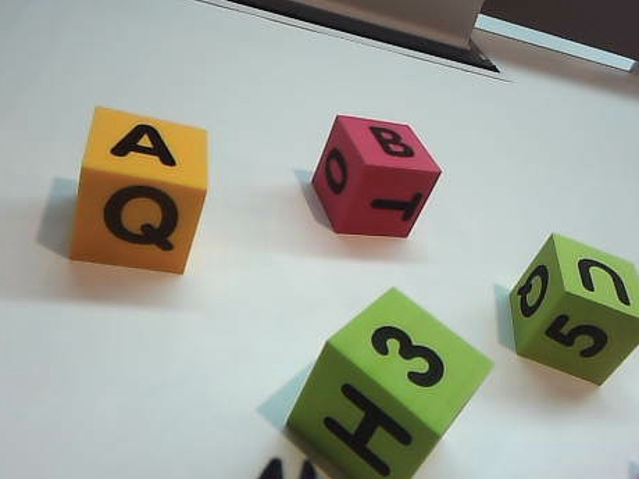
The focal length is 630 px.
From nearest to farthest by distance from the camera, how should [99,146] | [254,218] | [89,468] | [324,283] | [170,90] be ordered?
[89,468] → [99,146] → [324,283] → [254,218] → [170,90]

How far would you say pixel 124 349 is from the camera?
25.8cm

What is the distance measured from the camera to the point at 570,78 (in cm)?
78.1

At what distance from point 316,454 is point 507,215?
0.873 ft

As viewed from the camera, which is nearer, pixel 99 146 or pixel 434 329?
pixel 434 329

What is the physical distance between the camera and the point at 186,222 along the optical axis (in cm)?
28.2

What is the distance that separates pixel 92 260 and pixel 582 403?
251 millimetres

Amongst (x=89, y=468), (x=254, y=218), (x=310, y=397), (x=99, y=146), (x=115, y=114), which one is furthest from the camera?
(x=254, y=218)

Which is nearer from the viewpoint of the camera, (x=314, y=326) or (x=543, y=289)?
(x=314, y=326)

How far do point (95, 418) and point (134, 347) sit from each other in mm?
35

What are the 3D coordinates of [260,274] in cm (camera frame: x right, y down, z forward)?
(-3.0, 1.7, 31.8)

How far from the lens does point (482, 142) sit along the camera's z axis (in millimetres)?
539

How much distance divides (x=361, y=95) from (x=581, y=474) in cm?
34.6

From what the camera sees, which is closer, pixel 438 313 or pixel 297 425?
pixel 297 425

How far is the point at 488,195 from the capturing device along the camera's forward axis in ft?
1.53

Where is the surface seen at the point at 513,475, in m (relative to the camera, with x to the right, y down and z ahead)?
(0.084, 0.102, 0.272)

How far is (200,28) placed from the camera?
525 millimetres

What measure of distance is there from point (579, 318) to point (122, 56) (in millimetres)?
342

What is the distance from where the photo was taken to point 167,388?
0.825 feet

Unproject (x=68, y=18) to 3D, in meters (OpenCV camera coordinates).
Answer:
(-0.178, -0.158, 0.460)

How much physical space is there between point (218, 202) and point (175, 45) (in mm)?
192

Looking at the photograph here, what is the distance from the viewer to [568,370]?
0.33 meters

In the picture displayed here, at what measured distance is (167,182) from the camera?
10.59 inches
